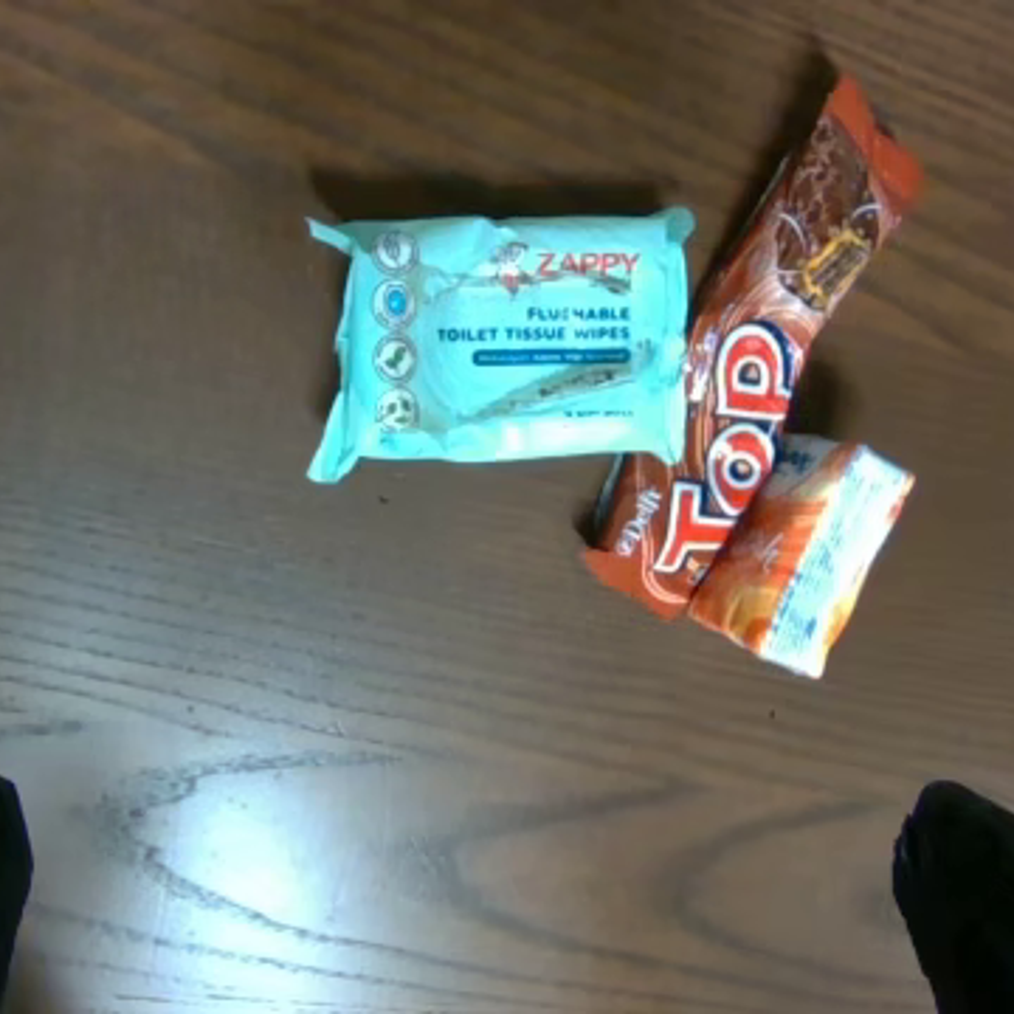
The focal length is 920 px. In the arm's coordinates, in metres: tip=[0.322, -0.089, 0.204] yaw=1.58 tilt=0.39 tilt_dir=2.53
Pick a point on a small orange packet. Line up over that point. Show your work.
Small orange packet: pixel (804, 550)
Going straight down, the gripper lands at: (305, 518)
Gap right in the image ≈ 0.150 m
Gap up in the image ≈ -0.005 m
Image right, in the arm's axes = (cos(yaw), sin(yaw)) = (cos(1.58), sin(1.58)) = (-0.009, 1.000)
Image up, in the arm's axes = (-sin(yaw), cos(yaw)) = (-1.000, -0.009)
Move = gap right × image right + gap up × image up = 0.150 × (-0.009, 1.000) + (-0.005) × (-1.000, -0.009) = (0.004, 0.150) m
Target = tip + move = (0.322, -0.089) + (0.004, 0.150) = (0.326, 0.061) m
Length of the move = √(0.004² + 0.150²) = 0.150 m
Already lined up (within 0.02 m)? 0.150 ≥ 0.02, so no
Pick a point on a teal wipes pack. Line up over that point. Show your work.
Teal wipes pack: pixel (499, 336)
Going straight down, the gripper lands at: (305, 518)
Gap right in the image ≈ 0.056 m
Gap up in the image ≈ 0.059 m
Image right, in the arm's axes = (cos(yaw), sin(yaw)) = (cos(1.58), sin(1.58)) = (-0.009, 1.000)
Image up, in the arm's axes = (-sin(yaw), cos(yaw)) = (-1.000, -0.009)
Move = gap right × image right + gap up × image up = 0.056 × (-0.009, 1.000) + 0.059 × (-1.000, -0.009) = (-0.060, 0.055) m
Target = tip + move = (0.322, -0.089) + (-0.060, 0.055) = (0.262, -0.034) m
Length of the move = √((-0.060)² + 0.055²) = 0.081 m
Already lined up (within 0.02 m)? 0.081 ≥ 0.02, so no
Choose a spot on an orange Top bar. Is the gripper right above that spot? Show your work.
Orange Top bar: pixel (761, 367)
Going straight down, the gripper lands at: (305, 518)
Gap right in the image ≈ 0.144 m
Gap up in the image ≈ 0.052 m
Image right, in the arm's axes = (cos(yaw), sin(yaw)) = (cos(1.58), sin(1.58)) = (-0.009, 1.000)
Image up, in the arm's axes = (-sin(yaw), cos(yaw)) = (-1.000, -0.009)
Move = gap right × image right + gap up × image up = 0.144 × (-0.009, 1.000) + 0.052 × (-1.000, -0.009) = (-0.053, 0.144) m
Target = tip + move = (0.322, -0.089) + (-0.053, 0.144) = (0.269, 0.055) m
Length of the move = √((-0.053)² + 0.144²) = 0.153 m
Lined up (within 0.02 m)? 0.153 ≥ 0.02, so no
